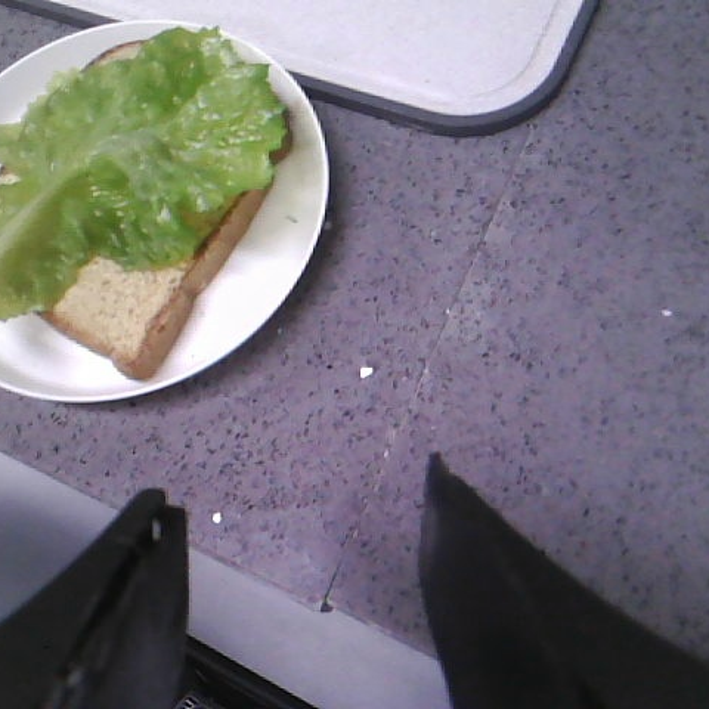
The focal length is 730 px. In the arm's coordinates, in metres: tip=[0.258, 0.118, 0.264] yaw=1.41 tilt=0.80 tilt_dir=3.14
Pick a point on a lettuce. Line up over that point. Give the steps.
Lettuce: at (127, 161)
Spot straight below the gripper: (375, 608)
Error right in the picture ~ -0.079 m
Error up in the picture ~ 0.158 m
Picture right, in the arm's axes = (cos(yaw), sin(yaw)) = (cos(1.41), sin(1.41)) = (0.160, 0.987)
Picture up, in the arm's axes = (-sin(yaw), cos(yaw)) = (-0.987, 0.160)
Move = error right * picture right + error up * picture up = -0.079 * (0.160, 0.987) + 0.158 * (-0.987, 0.160) = (-0.169, -0.053) m
New position = tip + move = (0.258, 0.118) + (-0.169, -0.053) = (0.089, 0.065) m
Distance to move = sqrt((-0.169)**2 + (-0.053)**2) = 0.177 m
Lined up before moving (within 0.02 m)? 0.177 >= 0.02, so no
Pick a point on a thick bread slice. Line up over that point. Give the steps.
Thick bread slice: at (117, 310)
Spot straight below the gripper: (375, 608)
Error right in the picture ~ -0.092 m
Error up in the picture ~ 0.111 m
Picture right, in the arm's axes = (cos(yaw), sin(yaw)) = (cos(1.41), sin(1.41)) = (0.160, 0.987)
Picture up, in the arm's axes = (-sin(yaw), cos(yaw)) = (-0.987, 0.160)
Move = error right * picture right + error up * picture up = -0.092 * (0.160, 0.987) + 0.111 * (-0.987, 0.160) = (-0.124, -0.073) m
New position = tip + move = (0.258, 0.118) + (-0.124, -0.073) = (0.134, 0.045) m
Distance to move = sqrt((-0.124)**2 + (-0.073)**2) = 0.144 m
Lined up before moving (within 0.02 m)? 0.144 >= 0.02, so no
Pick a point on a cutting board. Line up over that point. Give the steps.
Cutting board: at (455, 67)
Spot straight below the gripper: (375, 608)
Error right in the picture ~ 0.051 m
Error up in the picture ~ 0.220 m
Picture right, in the arm's axes = (cos(yaw), sin(yaw)) = (cos(1.41), sin(1.41)) = (0.160, 0.987)
Picture up, in the arm's axes = (-sin(yaw), cos(yaw)) = (-0.987, 0.160)
Move = error right * picture right + error up * picture up = 0.051 * (0.160, 0.987) + 0.220 * (-0.987, 0.160) = (-0.209, 0.086) m
New position = tip + move = (0.258, 0.118) + (-0.209, 0.086) = (0.049, 0.204) m
Distance to move = sqrt((-0.209)**2 + 0.086**2) = 0.226 m
Lined up before moving (within 0.02 m)? 0.226 >= 0.02, so no
